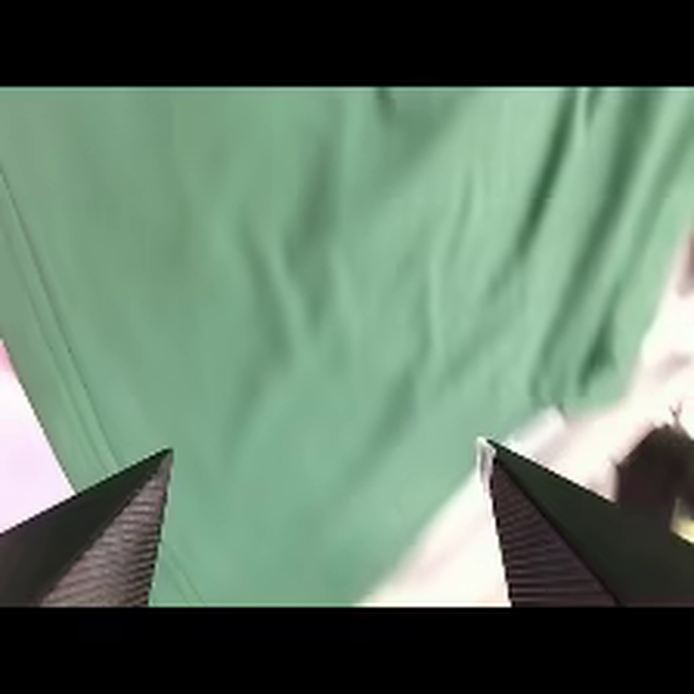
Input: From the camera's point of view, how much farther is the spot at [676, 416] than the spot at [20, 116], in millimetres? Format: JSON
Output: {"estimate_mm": 601}
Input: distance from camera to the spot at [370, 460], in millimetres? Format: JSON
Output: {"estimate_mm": 472}
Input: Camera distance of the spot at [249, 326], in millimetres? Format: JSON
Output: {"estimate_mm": 358}
